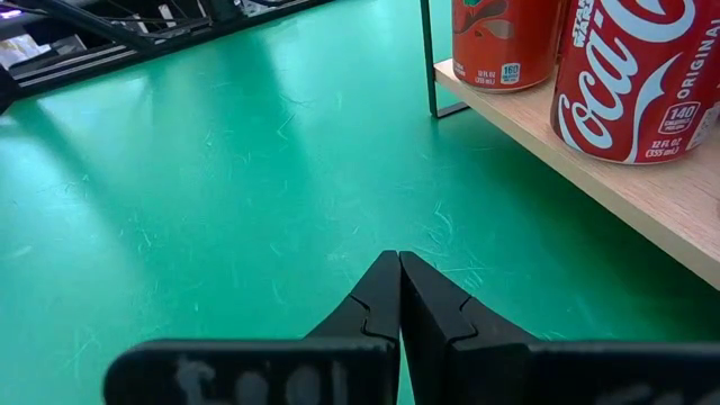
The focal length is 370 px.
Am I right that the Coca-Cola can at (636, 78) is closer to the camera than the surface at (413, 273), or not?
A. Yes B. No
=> B
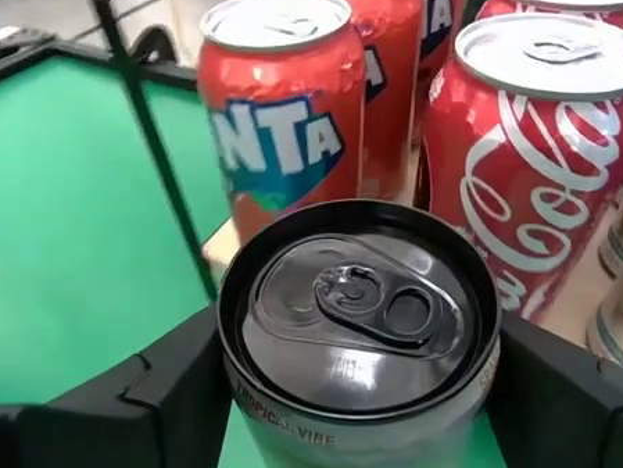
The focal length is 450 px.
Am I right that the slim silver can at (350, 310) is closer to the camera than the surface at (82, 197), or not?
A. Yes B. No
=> A
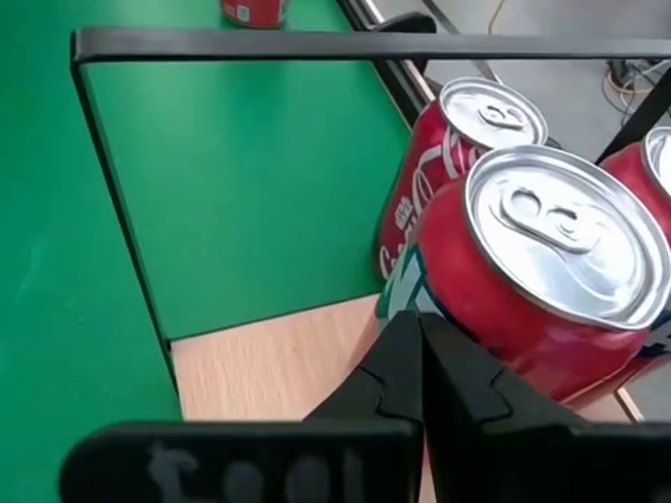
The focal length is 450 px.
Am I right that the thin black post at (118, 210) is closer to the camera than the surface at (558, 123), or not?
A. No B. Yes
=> B
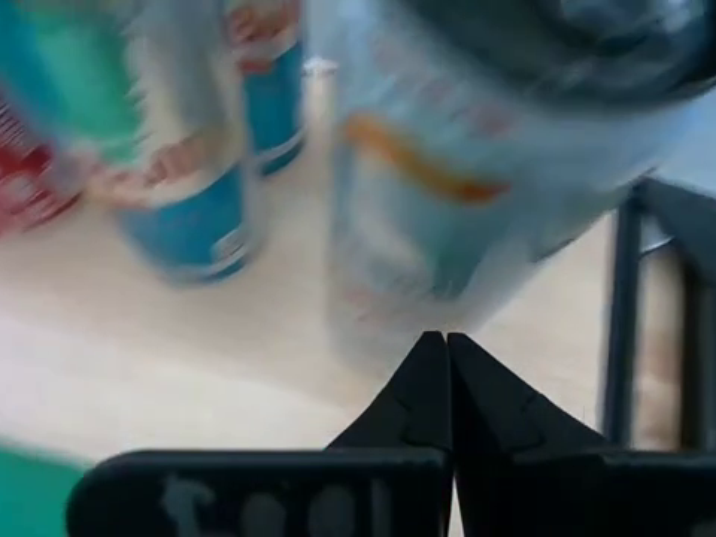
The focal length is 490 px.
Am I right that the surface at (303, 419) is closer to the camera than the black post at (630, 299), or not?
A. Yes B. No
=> A
